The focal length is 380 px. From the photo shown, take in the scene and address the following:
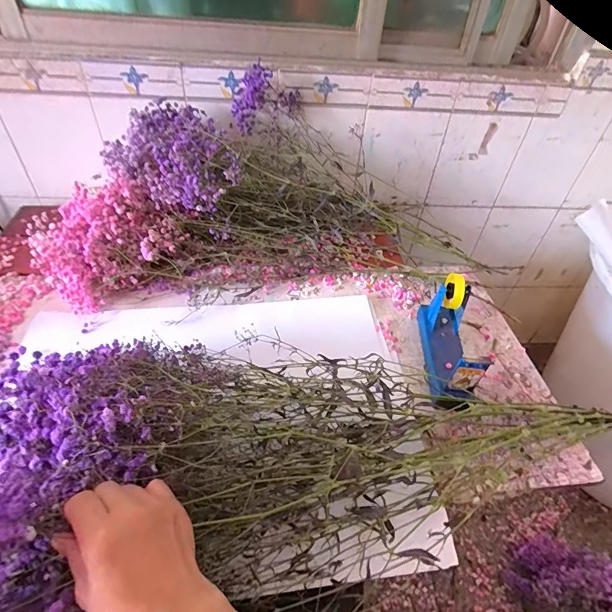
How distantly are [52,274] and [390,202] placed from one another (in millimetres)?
807

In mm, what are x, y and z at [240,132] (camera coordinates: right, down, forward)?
(-147, -386, 850)

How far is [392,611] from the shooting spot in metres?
0.916

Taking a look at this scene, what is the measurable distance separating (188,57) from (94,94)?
228 mm

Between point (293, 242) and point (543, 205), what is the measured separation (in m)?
0.800

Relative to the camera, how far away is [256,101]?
0.810 m

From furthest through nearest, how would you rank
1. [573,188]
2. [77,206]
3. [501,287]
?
1. [501,287]
2. [573,188]
3. [77,206]

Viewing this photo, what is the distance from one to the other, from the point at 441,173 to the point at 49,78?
0.931 meters

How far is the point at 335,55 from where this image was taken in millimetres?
844

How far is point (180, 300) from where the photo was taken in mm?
745

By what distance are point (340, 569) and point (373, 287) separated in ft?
1.662

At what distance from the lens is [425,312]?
72.1 centimetres

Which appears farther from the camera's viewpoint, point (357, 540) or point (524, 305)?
point (524, 305)

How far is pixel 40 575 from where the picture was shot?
0.323 meters

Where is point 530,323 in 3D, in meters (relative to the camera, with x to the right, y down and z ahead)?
(0.886, 0.069, 1.511)

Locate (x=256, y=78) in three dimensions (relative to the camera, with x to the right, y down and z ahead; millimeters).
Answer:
(-100, -458, 768)

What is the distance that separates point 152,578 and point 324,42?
3.139 ft

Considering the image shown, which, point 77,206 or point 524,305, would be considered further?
point 524,305

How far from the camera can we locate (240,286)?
2.523 feet

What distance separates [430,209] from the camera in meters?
1.080

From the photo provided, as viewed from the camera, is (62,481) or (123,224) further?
(123,224)

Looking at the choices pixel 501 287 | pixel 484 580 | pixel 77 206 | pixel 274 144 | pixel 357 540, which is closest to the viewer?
pixel 357 540

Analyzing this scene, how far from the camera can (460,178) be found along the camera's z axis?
3.367 feet
